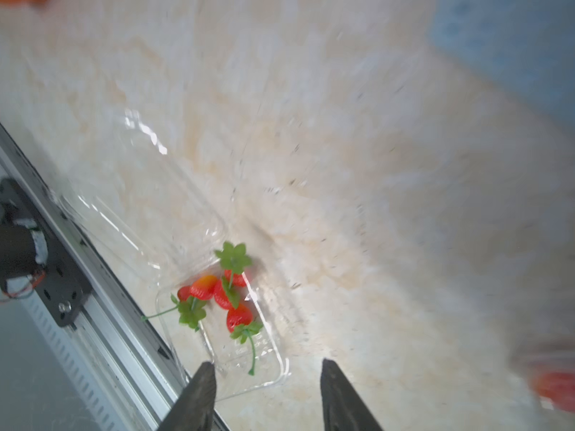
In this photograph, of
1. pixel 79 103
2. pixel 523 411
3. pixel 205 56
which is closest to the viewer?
pixel 523 411

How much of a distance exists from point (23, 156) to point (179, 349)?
1.010 feet

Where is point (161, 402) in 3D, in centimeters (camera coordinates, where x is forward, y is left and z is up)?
(24.0, 13.4, -18.5)

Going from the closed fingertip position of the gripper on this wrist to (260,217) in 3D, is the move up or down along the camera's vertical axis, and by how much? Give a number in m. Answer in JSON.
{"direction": "up", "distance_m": 0.052}

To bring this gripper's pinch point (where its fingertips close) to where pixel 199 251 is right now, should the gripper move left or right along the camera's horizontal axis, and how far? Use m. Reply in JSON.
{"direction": "left", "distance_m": 0.077}

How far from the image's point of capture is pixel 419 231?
0.173 meters

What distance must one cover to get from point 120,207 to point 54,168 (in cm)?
11.2

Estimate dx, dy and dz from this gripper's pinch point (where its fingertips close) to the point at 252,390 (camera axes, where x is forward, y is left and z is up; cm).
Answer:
(11.9, 2.6, -9.4)

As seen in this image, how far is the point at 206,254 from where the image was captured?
21.9 centimetres

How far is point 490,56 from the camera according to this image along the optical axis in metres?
0.158

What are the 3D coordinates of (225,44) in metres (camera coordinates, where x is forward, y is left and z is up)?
(0.207, 0.053, 0.135)

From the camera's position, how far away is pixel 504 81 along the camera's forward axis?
0.515 feet

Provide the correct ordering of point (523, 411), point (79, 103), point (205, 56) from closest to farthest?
point (523, 411), point (205, 56), point (79, 103)

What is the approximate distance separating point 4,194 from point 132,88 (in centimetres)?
22.6

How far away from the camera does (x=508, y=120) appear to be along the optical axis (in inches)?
6.23

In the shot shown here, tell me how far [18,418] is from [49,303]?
7.98 inches

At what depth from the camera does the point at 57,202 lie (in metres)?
0.272

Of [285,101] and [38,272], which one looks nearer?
[285,101]

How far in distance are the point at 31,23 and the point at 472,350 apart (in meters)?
0.525

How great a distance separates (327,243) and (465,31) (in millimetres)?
152

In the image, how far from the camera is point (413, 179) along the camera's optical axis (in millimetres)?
173

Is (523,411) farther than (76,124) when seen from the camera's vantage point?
No

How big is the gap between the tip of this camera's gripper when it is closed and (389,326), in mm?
119

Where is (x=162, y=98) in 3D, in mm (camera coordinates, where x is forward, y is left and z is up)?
(226, 120, 104)

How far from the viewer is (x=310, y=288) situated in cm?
19.4

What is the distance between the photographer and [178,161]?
0.734 feet
